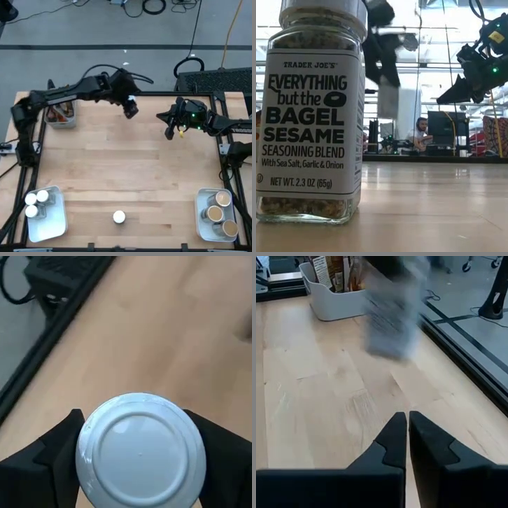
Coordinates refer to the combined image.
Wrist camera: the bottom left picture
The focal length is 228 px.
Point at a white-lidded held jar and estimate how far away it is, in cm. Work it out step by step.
Position in the image: (141, 451)
Edges: (75, 450), (205, 450)
Size in the image = 205 - 75 = 130 px
Physical size ≈ 4.6 cm
Depth = focal length * physical size / size in the image = 228 * 4.6 / 130 = 8.1 cm
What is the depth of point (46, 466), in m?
0.060
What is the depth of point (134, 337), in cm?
33.4
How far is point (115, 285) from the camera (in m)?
0.362
